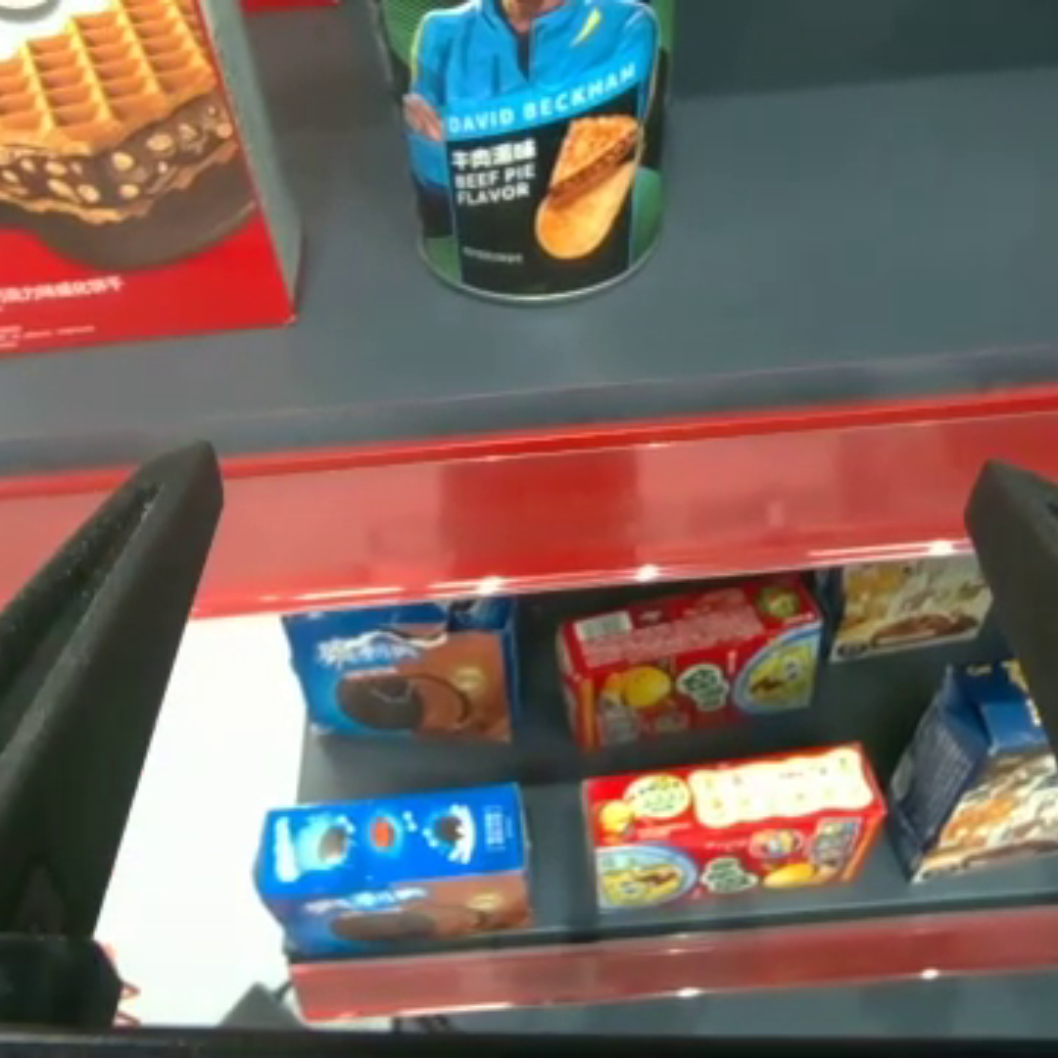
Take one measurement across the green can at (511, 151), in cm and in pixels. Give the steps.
True span: about 5.6 cm
Endpoints: (409, 151), (650, 151)
Span in pixels = 650 - 409 = 241 px
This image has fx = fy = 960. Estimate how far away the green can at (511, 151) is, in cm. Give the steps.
Distance = focal length * true span / span in pixels = 960 * 5.6 / 241 = 22.3 cm
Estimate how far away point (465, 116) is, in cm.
20.6
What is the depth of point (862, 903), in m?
0.529
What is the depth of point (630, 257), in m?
0.243
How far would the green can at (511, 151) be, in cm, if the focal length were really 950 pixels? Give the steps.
Distance = focal length * true span / span in pixels = 950 * 5.6 / 241 = 22.1 cm
